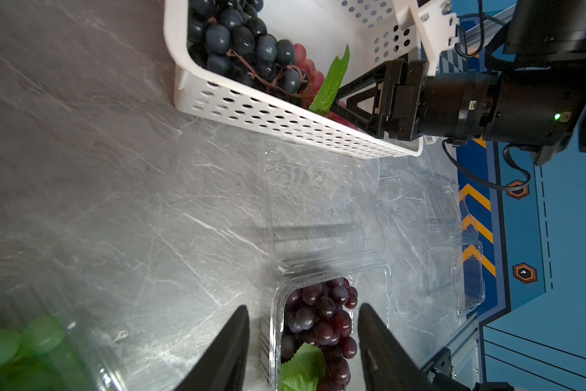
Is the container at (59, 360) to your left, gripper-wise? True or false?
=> True.
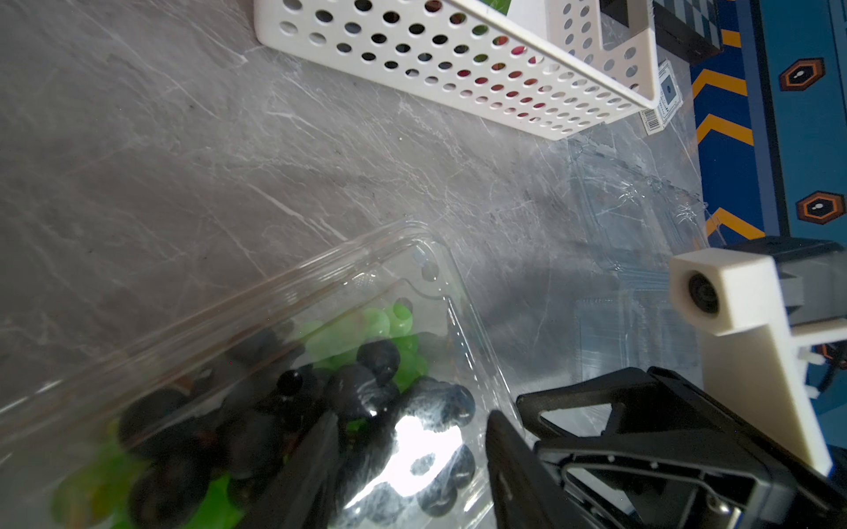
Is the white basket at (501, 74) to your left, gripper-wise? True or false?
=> False.
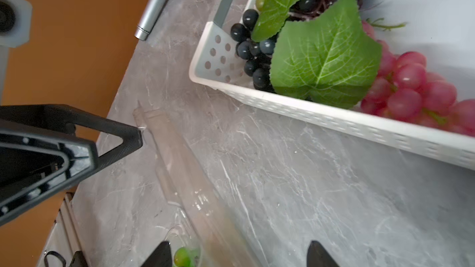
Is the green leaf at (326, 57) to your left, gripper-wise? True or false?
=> False.
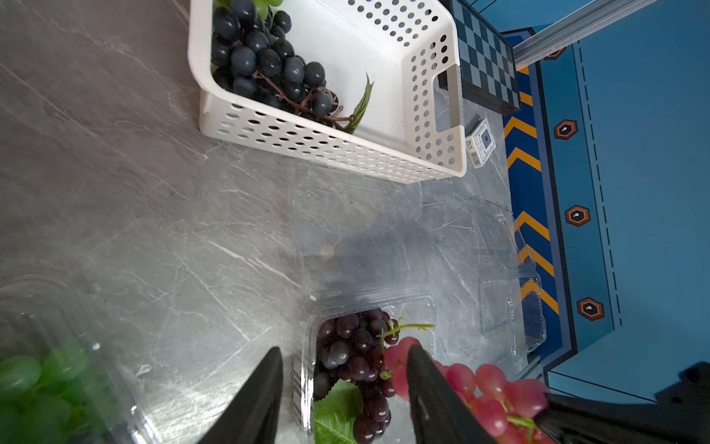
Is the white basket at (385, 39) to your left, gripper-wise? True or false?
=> False.
